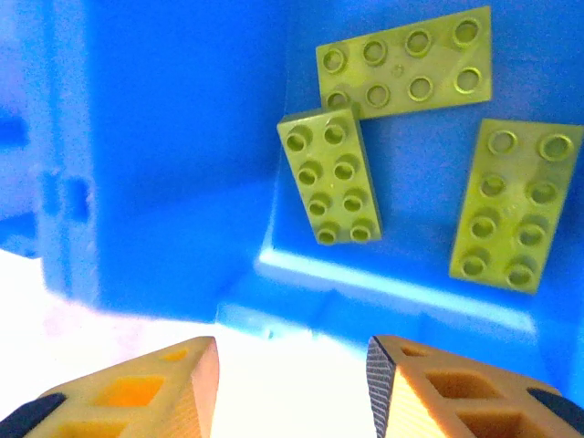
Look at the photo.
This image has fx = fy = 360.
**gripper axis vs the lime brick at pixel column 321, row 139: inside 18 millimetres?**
no

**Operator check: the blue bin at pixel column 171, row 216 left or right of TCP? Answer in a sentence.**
Measured against the claw, the blue bin at pixel column 171, row 216 lies left.

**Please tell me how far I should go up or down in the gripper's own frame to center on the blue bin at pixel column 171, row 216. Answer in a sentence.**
The up/down move of the end effector in its own frame that lines it up with the blue bin at pixel column 171, row 216 is 2.1 centimetres up.

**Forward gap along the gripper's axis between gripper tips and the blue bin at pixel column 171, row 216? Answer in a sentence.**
Measured along the approach axis, the fingertips are short of the blue bin at pixel column 171, row 216 by 3.9 centimetres.

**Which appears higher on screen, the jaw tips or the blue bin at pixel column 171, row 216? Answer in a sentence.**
In the picture, the blue bin at pixel column 171, row 216 appears higher than the jaw tips.

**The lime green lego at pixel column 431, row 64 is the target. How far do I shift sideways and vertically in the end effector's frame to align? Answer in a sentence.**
To line the gripper up with the lime green lego at pixel column 431, row 64 in its own frame, it should move 5.1 centimetres to the right and 6.6 centimetres up.

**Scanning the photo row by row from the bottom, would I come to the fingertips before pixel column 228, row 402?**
No.

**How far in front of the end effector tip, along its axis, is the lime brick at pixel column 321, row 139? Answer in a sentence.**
Only counting the approach direction, the lime brick at pixel column 321, row 139 is forward of the fingertip plane by 7.8 centimetres.

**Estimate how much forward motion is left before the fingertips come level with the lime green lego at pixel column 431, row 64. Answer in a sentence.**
Counting only the direction the gripper points, the lime green lego at pixel column 431, row 64 is ahead of the jaw tips by 7.4 centimetres.

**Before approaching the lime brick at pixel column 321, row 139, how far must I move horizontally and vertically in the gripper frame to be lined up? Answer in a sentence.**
In the gripper frame, pointing the fingers straight at the lime brick at pixel column 321, row 139 calls for a shift of 1.2 centimetres to the right and 3.8 centimetres up.

